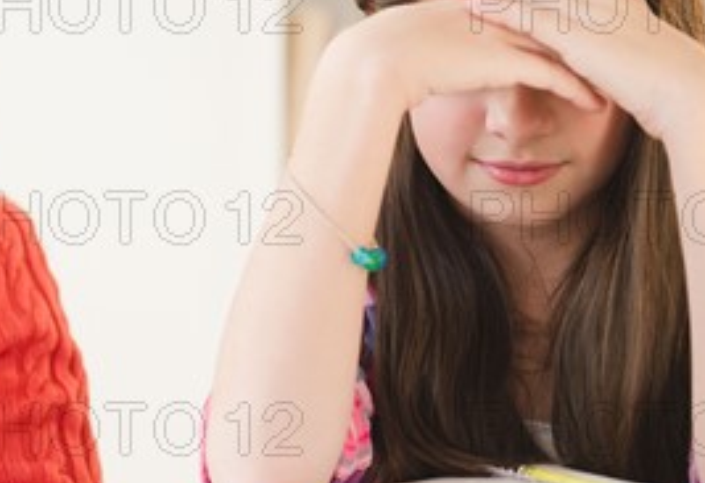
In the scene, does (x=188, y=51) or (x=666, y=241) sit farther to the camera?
(x=188, y=51)

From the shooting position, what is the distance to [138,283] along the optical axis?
248cm

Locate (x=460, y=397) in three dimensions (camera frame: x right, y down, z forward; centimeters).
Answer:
(7, 10, 121)

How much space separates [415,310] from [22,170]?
1337mm

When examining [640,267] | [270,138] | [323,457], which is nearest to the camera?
[323,457]

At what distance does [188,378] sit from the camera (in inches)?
97.2

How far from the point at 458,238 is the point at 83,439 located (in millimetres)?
291

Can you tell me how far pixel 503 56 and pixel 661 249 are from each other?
0.24 m

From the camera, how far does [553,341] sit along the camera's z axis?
1244mm

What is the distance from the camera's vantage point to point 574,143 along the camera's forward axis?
114 cm

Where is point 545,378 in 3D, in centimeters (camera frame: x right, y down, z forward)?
(13, 9, 125)

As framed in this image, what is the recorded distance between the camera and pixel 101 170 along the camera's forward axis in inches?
96.5

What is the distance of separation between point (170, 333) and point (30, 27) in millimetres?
455

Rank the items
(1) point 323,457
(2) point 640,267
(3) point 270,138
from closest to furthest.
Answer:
1. (1) point 323,457
2. (2) point 640,267
3. (3) point 270,138

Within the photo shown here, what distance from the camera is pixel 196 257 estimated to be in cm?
249

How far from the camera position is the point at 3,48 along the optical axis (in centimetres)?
245

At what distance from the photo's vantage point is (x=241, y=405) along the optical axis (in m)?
1.01

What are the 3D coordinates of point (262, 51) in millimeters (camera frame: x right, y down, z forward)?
(-105, -222, 2150)

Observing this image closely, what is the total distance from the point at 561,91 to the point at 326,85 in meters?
0.13

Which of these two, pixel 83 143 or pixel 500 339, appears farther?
pixel 83 143

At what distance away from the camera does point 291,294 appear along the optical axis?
1026 mm

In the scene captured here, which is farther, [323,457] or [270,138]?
[270,138]

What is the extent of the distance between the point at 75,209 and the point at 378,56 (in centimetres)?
148
